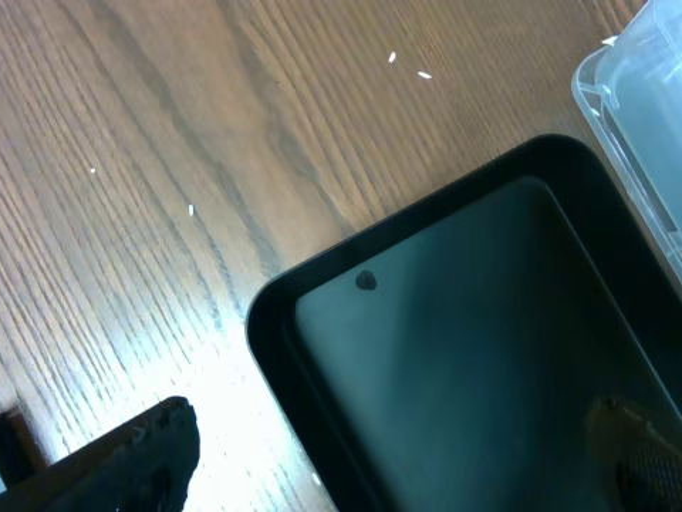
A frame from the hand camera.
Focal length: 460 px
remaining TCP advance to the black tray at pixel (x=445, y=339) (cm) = 13.7
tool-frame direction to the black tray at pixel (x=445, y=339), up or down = down
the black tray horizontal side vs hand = right
